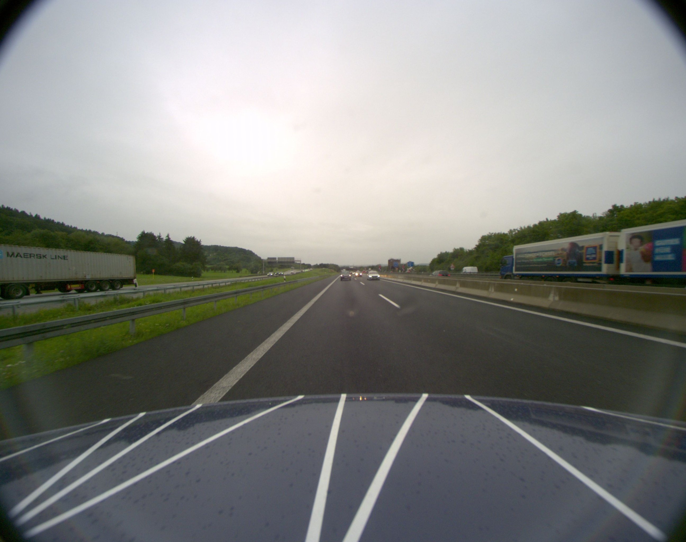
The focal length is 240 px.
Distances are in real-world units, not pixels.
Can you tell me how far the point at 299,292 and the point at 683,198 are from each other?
5759 centimetres

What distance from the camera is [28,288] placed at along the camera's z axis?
17.0m

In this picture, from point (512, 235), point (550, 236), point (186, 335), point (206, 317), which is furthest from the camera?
point (512, 235)

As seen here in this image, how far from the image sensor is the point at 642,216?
3849 cm

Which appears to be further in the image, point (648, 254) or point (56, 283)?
point (56, 283)

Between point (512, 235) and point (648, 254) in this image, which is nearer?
point (648, 254)

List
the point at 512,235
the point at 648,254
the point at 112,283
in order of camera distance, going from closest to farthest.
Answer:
the point at 648,254 → the point at 112,283 → the point at 512,235

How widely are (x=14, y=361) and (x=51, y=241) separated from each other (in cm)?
8055

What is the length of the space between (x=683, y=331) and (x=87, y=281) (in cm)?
3420

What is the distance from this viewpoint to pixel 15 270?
16.4 m

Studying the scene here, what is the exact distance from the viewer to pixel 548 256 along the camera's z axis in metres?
18.7

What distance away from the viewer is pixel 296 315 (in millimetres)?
9402

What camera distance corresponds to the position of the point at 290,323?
793cm

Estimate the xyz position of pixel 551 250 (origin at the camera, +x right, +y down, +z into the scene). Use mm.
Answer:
(15897, -1761, 18463)

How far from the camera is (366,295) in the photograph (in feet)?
52.2

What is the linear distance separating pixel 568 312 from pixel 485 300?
173 inches

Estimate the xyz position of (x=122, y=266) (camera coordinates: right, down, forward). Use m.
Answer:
(-23.29, -0.74, 25.34)

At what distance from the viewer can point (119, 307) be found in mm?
11067

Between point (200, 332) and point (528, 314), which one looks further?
point (528, 314)

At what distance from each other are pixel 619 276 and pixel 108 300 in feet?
88.6

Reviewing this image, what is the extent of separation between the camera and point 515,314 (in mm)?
8293

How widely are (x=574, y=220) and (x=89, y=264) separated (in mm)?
80274

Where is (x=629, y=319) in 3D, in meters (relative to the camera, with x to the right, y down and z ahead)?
(7.12, 1.14, 6.03)
